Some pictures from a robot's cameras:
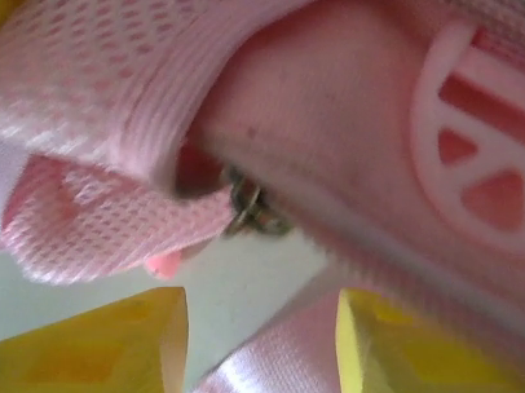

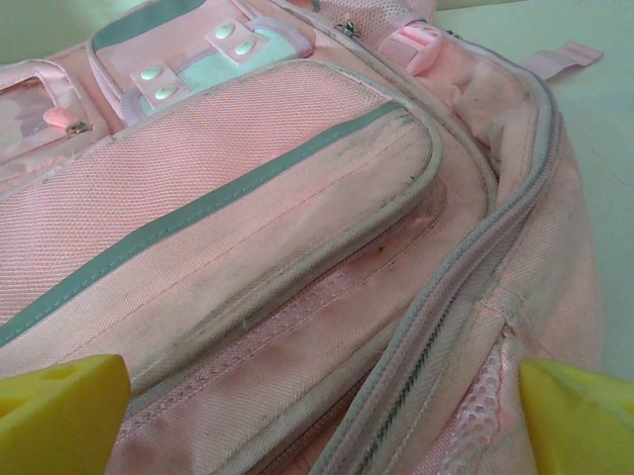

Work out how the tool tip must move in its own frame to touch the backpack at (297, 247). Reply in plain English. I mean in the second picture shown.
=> The displacement from the fingertips to the backpack at (297, 247) in the end-effector frame is 0.7 cm to the left, 1.4 cm up and 4.1 cm forward.
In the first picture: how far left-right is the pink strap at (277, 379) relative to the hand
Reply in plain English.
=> The off-center distance of the pink strap at (277, 379) from the gripper centerline is 0.5 cm to the right.
